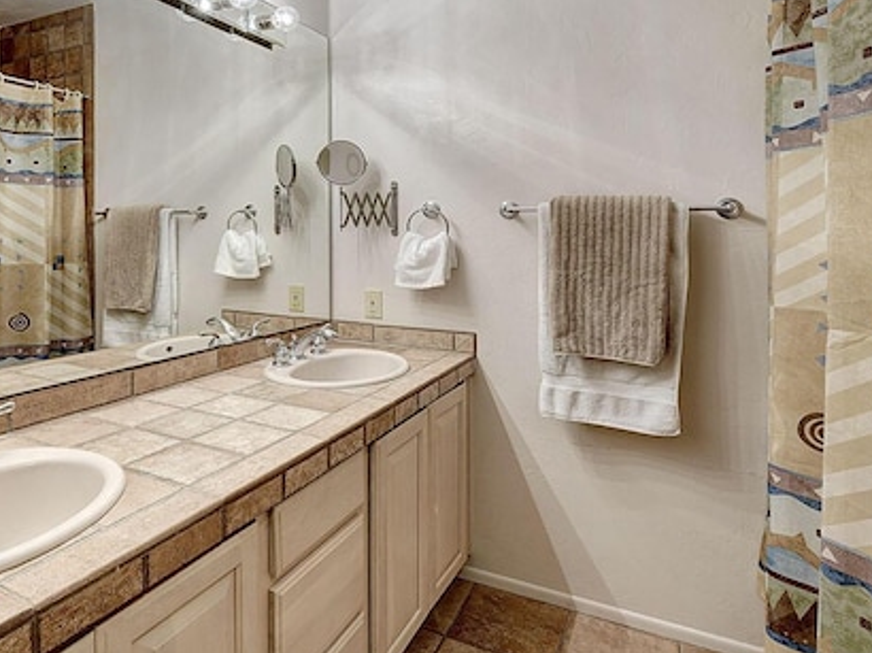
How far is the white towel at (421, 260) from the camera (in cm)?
206.2
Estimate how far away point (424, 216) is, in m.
2.096
